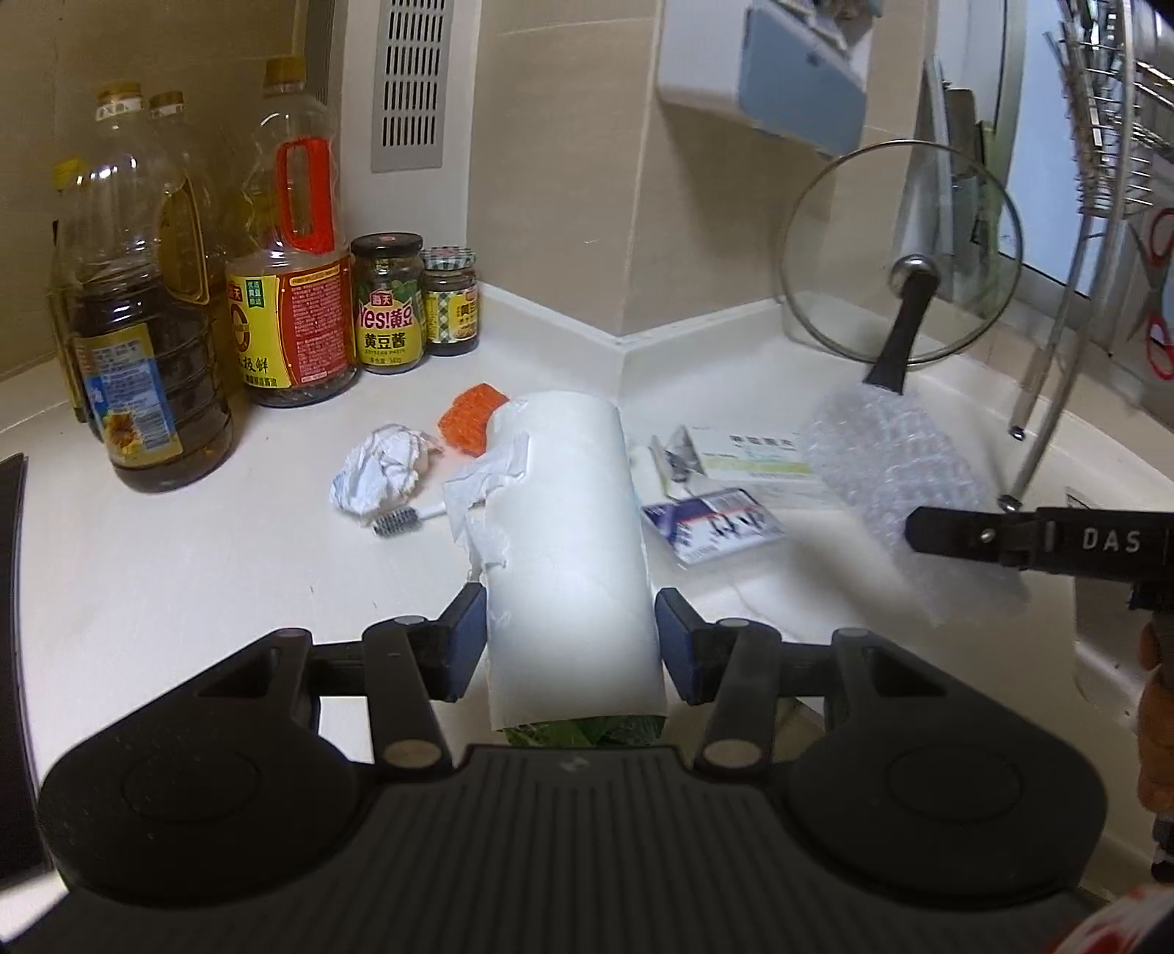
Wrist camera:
[request] What does the white paper roll measure across?
[A] 4.5 cm
[B] 7.5 cm
[C] 12.7 cm
[D] 2.6 cm
[reply] [A]
[request] Find the depth of the white paper roll.
[A] 48.7 cm
[B] 13.2 cm
[C] 25.3 cm
[D] 93.6 cm
[reply] [B]
